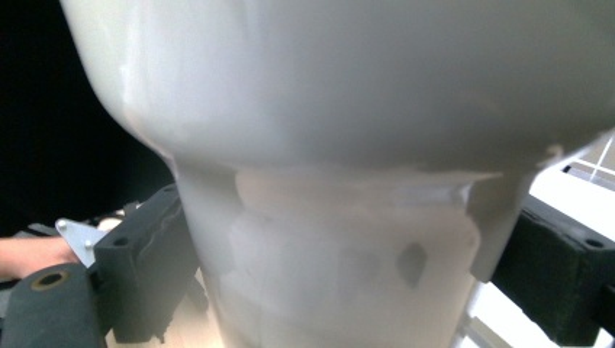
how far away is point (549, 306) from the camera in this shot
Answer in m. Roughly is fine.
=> 0.07 metres
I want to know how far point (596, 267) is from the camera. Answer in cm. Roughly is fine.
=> 6 centimetres
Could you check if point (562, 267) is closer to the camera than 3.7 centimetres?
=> No
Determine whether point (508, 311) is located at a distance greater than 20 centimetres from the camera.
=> Yes
